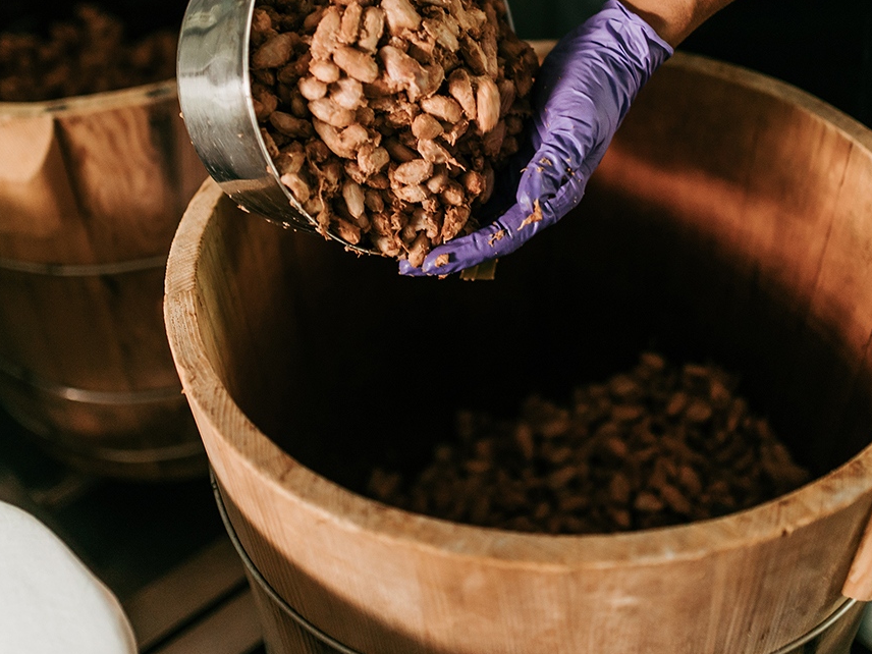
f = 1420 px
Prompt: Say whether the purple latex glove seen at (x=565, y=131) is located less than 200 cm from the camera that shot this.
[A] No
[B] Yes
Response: B

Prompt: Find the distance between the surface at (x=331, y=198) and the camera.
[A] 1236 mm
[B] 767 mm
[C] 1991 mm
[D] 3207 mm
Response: B

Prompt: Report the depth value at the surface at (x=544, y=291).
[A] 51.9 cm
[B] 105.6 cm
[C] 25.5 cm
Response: B

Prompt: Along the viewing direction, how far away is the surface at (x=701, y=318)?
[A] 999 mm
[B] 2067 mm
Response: A

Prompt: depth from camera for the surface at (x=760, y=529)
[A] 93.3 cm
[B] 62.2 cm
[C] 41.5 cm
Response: B

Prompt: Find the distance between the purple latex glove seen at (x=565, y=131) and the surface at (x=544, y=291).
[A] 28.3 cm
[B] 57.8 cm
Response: A

